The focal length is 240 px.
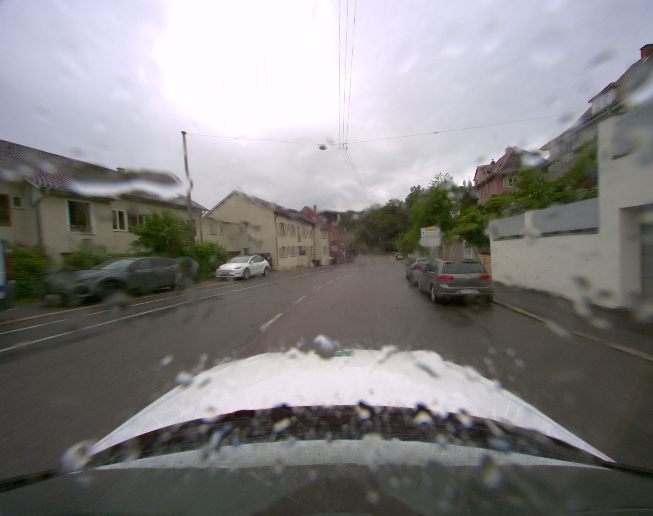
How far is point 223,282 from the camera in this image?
558 inches

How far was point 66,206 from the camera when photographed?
496 inches

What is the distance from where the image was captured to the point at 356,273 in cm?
2044

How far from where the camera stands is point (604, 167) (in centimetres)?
620

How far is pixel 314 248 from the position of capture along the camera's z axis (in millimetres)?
40449

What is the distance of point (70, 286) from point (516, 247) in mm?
15553

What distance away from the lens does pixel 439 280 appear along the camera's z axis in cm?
754

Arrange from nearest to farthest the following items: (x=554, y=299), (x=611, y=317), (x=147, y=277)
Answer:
(x=611, y=317)
(x=554, y=299)
(x=147, y=277)

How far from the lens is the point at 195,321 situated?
5.67 metres

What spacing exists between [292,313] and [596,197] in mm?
8636

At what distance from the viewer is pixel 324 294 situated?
31.4ft

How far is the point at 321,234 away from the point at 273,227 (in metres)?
14.5

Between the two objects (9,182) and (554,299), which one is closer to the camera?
(554,299)

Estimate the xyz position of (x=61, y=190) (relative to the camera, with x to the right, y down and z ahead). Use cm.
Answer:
(-1335, -324, 1208)

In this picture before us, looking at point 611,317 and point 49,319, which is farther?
point 49,319

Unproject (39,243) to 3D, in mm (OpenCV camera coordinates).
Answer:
(-13858, -631, 11612)

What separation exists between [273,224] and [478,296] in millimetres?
23532

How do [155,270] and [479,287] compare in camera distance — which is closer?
[479,287]

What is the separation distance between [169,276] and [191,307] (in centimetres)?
382

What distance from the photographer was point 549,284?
27.1ft

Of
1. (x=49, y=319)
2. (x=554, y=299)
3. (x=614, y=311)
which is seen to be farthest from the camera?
(x=554, y=299)

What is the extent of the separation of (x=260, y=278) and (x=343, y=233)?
170 feet

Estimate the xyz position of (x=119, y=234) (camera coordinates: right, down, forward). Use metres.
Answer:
(-13.97, -1.44, 16.12)
